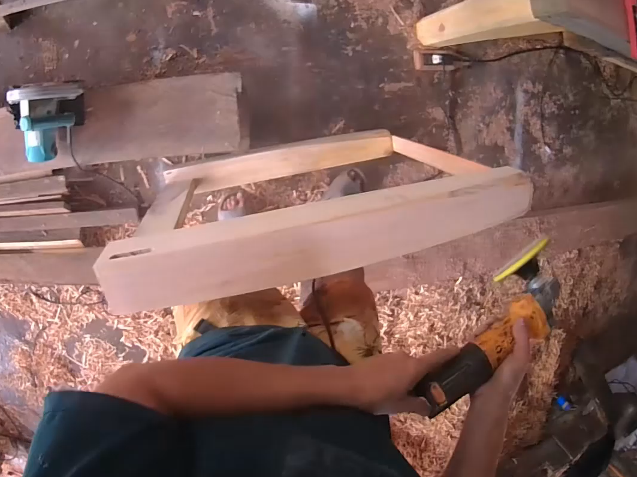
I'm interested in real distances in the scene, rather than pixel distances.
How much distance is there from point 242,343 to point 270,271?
0.11 metres

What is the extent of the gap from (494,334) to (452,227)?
204 millimetres

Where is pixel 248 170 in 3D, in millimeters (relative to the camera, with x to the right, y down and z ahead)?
(-217, -209, 1113)

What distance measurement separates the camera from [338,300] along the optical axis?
69.7 cm

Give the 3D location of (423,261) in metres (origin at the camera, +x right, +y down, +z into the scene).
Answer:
(0.415, 0.093, 1.414)

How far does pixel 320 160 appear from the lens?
1.11m

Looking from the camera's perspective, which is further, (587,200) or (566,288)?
(566,288)

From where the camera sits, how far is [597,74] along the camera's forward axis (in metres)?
1.51

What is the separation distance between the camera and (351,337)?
2.008 ft

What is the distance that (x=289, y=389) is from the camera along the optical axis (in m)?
0.36

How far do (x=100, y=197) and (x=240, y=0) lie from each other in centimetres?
85.4

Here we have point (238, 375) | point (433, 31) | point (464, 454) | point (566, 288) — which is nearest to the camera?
point (238, 375)

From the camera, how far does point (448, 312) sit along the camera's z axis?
63.74 inches

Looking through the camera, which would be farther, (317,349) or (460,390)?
(317,349)

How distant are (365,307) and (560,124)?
5.138ft

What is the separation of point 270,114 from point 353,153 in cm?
31.8

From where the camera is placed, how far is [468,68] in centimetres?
129.7

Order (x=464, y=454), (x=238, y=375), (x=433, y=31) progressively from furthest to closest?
(x=433, y=31) → (x=464, y=454) → (x=238, y=375)

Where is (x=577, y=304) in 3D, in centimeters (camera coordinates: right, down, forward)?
(182.3, 49.9, 207.8)

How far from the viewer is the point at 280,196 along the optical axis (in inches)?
49.24

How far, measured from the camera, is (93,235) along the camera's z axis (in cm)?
115.2

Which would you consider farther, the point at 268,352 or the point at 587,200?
the point at 587,200

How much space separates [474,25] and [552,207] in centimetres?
118.0
